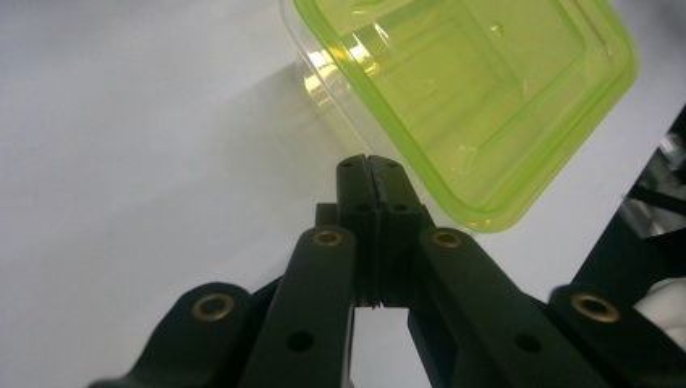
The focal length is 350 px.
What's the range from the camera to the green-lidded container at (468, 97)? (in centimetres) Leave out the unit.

18.4

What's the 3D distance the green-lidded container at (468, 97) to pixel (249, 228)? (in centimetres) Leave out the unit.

13.1

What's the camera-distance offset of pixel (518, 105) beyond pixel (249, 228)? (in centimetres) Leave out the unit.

6.8

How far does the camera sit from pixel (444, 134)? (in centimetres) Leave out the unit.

17.4

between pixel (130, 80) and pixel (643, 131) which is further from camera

pixel (643, 131)

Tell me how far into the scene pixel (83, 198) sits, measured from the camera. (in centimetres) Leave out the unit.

11.1

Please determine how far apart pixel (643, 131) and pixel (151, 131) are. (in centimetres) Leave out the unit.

31.0

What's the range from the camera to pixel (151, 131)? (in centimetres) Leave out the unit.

12.3

